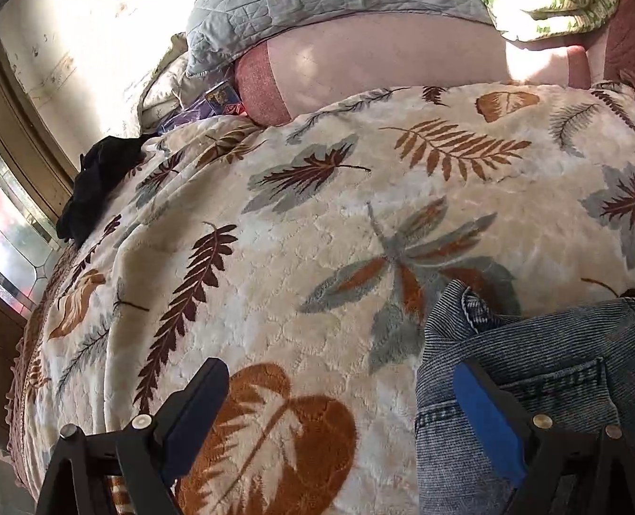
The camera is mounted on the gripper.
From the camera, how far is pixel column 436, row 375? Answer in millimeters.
roughly 115 millimetres
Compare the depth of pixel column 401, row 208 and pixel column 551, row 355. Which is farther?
pixel column 401, row 208
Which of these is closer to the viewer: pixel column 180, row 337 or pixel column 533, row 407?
pixel column 533, row 407
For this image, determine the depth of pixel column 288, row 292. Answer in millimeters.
roughly 226 millimetres
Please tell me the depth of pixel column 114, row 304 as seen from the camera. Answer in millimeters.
roughly 252 millimetres
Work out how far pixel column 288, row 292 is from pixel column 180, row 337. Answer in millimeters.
roughly 109 millimetres
